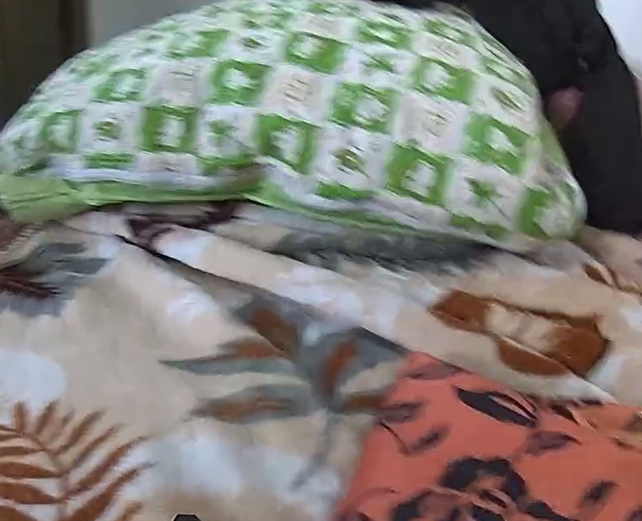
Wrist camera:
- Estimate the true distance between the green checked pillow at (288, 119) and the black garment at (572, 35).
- Around 30.6 cm.
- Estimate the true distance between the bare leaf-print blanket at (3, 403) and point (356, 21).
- Around 37.2 cm.
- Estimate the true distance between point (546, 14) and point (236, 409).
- Around 46.2 cm.
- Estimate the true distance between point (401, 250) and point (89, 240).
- Around 26.3 cm.
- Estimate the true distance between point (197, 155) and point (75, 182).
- Around 11.3 cm.
